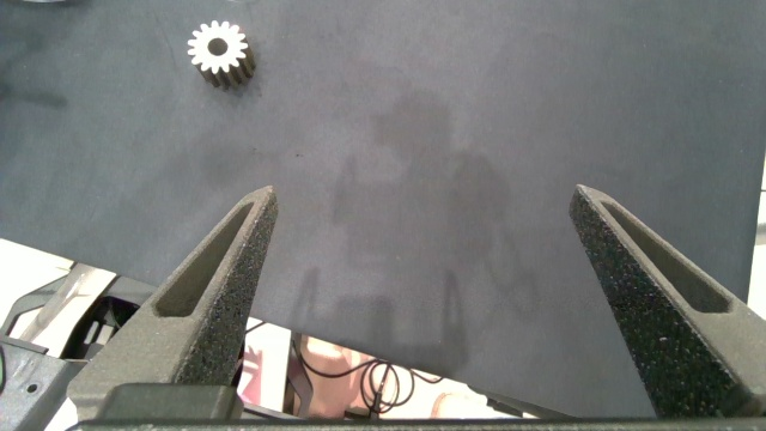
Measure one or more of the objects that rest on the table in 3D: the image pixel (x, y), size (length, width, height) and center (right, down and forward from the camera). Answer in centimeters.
1. metal gear: [223, 55], [4.2, 4.0, 2.5], [-11.9, -11.8, 29.3] cm

